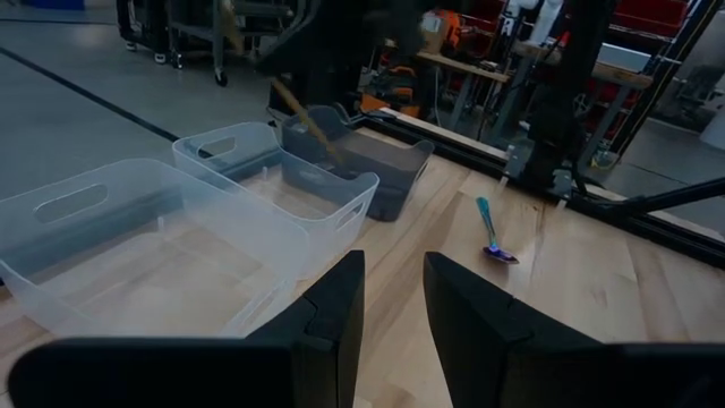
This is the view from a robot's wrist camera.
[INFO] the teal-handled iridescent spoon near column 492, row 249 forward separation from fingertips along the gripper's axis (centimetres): 32
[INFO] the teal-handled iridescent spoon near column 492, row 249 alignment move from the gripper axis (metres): right by 0.15, down by 0.15
